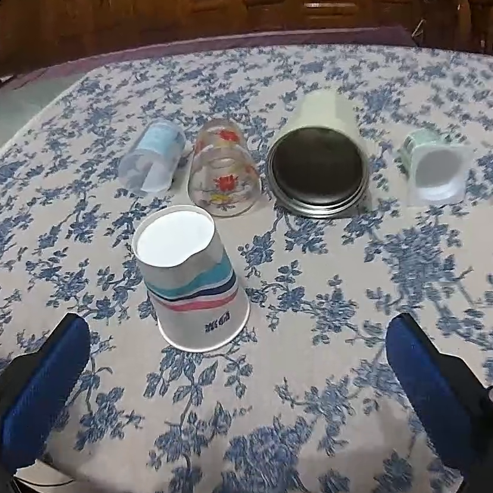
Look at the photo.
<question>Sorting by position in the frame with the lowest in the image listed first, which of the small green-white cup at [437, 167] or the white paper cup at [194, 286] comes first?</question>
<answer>the white paper cup</answer>
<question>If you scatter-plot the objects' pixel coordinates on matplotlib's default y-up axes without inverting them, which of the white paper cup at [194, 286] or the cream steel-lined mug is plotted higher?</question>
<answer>the white paper cup</answer>
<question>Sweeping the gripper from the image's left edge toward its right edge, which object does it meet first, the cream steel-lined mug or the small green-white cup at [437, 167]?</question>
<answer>the cream steel-lined mug</answer>
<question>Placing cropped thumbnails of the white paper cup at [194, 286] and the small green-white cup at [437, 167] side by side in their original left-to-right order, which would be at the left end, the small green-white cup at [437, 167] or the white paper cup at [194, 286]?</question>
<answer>the white paper cup</answer>
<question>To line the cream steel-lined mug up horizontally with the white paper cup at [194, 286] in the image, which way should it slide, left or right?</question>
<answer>left</answer>
